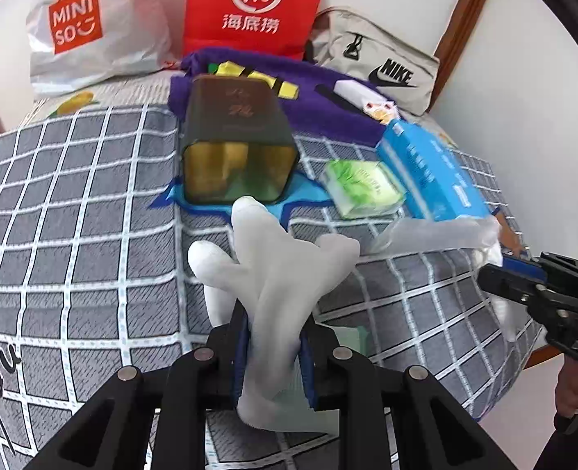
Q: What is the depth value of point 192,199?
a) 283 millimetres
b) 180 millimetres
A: b
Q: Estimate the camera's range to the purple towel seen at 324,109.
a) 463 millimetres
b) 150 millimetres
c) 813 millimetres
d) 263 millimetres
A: d
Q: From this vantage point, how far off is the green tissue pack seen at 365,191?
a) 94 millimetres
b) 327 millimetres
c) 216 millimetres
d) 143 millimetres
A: c
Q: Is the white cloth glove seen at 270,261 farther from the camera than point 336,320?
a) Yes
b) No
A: b
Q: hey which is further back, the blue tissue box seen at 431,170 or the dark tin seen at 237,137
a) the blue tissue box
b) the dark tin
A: a
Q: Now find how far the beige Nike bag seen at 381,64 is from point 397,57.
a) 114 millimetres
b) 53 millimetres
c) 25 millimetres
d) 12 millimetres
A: b
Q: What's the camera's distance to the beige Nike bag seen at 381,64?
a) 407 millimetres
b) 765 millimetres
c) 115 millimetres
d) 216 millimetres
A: a
